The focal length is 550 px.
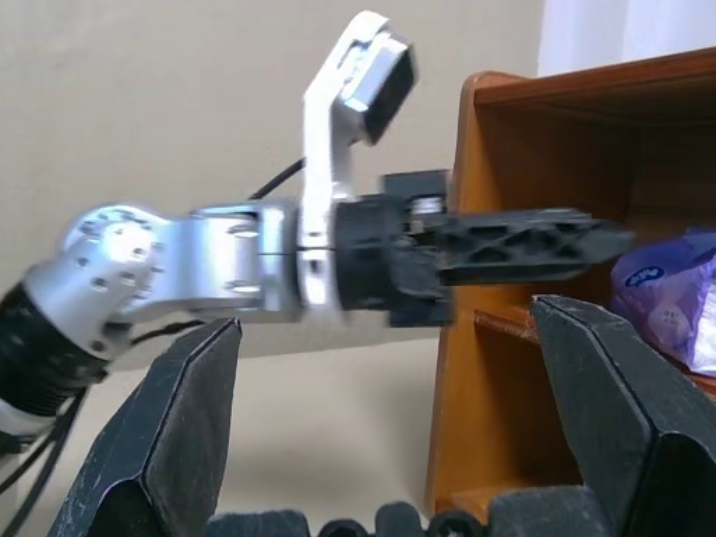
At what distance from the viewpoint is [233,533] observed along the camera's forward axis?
5.9 centimetres

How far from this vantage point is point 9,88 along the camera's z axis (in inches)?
24.98

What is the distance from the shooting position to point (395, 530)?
0.061 metres

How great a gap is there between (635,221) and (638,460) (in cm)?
37.2

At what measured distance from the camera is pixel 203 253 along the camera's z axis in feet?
0.746

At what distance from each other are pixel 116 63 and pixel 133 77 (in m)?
0.025

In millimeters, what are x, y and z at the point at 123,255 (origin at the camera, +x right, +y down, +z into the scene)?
(-99, -5, 224)

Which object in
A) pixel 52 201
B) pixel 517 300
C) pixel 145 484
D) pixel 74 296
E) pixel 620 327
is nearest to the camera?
pixel 145 484

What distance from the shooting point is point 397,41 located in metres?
0.233

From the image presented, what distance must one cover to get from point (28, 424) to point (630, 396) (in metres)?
0.248

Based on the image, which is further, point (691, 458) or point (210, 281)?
point (210, 281)

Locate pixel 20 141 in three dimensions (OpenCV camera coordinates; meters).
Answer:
(-0.420, -0.159, 0.648)

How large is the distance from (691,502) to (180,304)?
20.2 centimetres

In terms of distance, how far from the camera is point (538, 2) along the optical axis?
2.880 feet

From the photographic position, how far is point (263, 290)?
0.746 ft

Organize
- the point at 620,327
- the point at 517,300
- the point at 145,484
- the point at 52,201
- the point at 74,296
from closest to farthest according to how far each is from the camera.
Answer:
the point at 145,484
the point at 620,327
the point at 74,296
the point at 517,300
the point at 52,201

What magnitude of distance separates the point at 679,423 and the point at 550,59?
2.949 ft

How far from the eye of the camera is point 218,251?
22.7 centimetres

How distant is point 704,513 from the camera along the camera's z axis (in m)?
0.066

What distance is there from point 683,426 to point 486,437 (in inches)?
13.12

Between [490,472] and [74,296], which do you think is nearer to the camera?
[74,296]

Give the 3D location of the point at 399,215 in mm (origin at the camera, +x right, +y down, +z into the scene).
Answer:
(16, -21, 218)

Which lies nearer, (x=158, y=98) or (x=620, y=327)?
(x=620, y=327)
